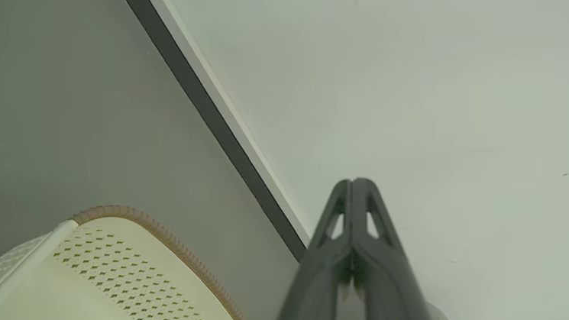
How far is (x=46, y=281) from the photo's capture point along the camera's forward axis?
1.420 feet

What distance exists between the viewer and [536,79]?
0.483m

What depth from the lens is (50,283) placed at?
434 millimetres

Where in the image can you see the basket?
(163, 302)

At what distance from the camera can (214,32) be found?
0.596 m

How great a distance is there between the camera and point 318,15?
0.539 meters

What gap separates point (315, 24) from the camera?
1.786ft

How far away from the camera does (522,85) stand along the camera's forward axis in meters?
0.491
